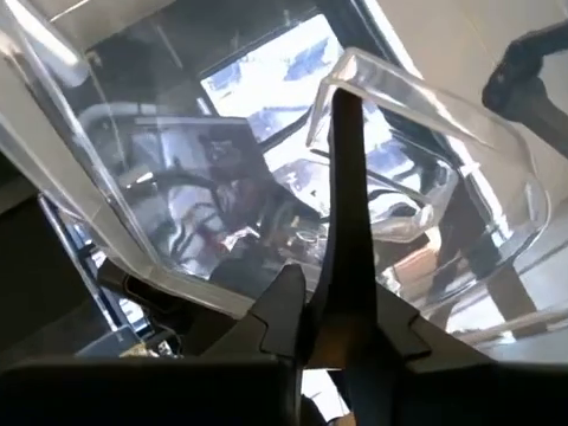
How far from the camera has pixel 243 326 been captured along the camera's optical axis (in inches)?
2.72

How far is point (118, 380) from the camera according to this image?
0.035 metres

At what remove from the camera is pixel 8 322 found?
2.789m

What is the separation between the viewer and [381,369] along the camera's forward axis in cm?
6.3

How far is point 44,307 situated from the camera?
2.838m

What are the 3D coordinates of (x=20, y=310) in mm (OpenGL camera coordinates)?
(-1989, -737, -2806)

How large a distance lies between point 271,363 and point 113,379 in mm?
15

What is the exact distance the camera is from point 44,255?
9.308 ft

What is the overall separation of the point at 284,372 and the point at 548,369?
2.4 cm

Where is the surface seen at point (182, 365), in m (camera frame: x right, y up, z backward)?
(-0.010, -0.014, -0.036)

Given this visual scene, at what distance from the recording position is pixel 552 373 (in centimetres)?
3.4

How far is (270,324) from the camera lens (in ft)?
0.226

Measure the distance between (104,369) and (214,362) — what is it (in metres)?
0.010

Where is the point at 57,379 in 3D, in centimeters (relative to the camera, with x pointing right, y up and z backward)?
(-2.1, -1.6, -3.5)

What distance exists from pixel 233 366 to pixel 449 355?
3.8 cm

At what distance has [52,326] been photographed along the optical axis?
2826mm
